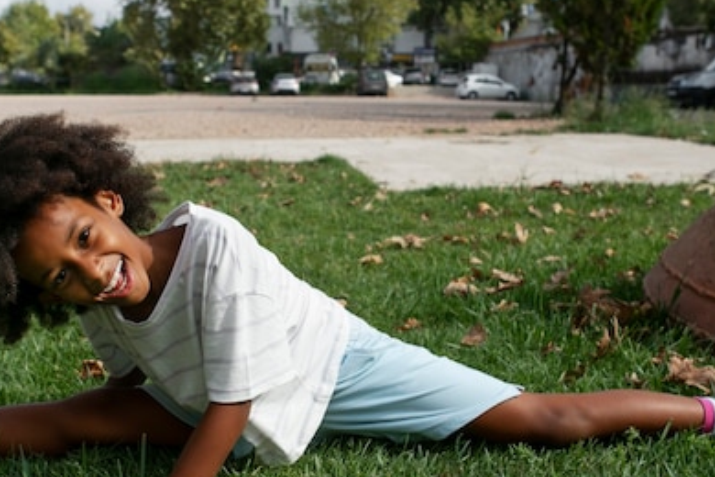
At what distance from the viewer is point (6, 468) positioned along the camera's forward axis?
7.30ft

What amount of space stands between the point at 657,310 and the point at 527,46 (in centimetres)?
3850

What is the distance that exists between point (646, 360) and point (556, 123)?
46.4 feet

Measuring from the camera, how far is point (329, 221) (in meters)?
5.65

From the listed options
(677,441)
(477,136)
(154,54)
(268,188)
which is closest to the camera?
(677,441)

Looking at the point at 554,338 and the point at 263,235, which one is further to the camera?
the point at 263,235

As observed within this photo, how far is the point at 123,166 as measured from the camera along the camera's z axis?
2.10 m

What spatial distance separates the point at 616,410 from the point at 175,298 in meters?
1.15

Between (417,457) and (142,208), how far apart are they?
0.92 m

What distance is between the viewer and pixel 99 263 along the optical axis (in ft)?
6.11

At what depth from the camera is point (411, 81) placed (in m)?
62.8

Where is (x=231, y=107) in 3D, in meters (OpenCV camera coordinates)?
(-3.98, -4.16, 28.40)

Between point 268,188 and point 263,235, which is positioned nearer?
point 263,235

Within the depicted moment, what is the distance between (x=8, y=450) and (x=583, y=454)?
144 cm

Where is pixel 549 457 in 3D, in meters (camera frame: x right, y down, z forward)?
(0.46, 0.53, 2.24)

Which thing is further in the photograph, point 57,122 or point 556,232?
point 556,232

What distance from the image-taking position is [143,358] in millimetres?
2100

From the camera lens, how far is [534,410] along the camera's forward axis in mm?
2292

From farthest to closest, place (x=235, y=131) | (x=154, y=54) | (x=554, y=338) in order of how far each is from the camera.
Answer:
(x=154, y=54) > (x=235, y=131) > (x=554, y=338)

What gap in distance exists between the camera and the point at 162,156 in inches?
411

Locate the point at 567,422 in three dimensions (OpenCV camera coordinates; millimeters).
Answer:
(522, 458, 2298)

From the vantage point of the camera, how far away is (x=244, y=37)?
2006 inches

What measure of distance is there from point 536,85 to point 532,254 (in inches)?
1358
